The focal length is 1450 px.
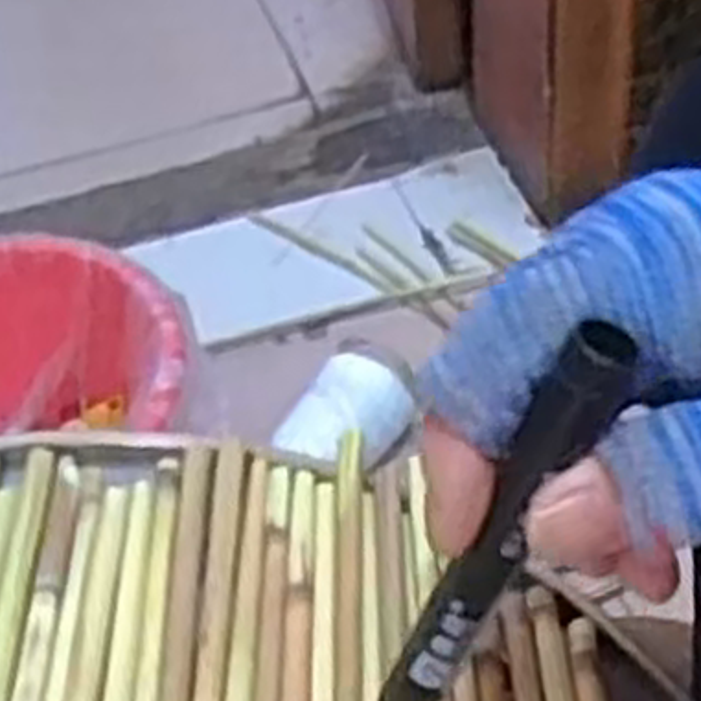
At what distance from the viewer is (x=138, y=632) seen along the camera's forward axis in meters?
0.360

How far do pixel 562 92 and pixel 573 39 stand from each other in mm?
41

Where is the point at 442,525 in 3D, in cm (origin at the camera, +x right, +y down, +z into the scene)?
(1.7, 3.3, 27.5)

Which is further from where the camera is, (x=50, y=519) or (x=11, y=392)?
(x=11, y=392)

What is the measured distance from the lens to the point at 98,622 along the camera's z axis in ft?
1.188

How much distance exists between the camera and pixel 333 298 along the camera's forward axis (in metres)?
1.121

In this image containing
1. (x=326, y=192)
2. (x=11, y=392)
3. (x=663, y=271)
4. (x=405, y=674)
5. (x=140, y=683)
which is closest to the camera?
(x=663, y=271)

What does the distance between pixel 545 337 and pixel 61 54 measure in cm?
133.3

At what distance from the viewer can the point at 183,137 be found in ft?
4.122

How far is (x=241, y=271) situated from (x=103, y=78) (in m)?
0.486

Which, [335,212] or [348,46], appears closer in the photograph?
[335,212]

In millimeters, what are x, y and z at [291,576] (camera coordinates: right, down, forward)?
(-15, 56, 365)

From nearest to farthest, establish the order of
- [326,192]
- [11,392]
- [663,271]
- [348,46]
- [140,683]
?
1. [663,271]
2. [140,683]
3. [11,392]
4. [326,192]
5. [348,46]

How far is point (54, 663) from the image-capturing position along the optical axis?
0.355m

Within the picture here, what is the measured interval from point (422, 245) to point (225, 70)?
0.453 meters

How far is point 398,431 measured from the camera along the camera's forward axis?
0.976 metres

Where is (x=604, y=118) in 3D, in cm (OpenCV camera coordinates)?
(18.8, -17.2, 106.6)

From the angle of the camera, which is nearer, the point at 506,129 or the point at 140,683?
the point at 140,683

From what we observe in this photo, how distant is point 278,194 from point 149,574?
830 millimetres

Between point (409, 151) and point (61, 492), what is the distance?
84.9 cm

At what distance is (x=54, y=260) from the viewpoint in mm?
892

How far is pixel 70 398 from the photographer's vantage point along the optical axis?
0.939m

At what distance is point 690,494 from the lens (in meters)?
0.257
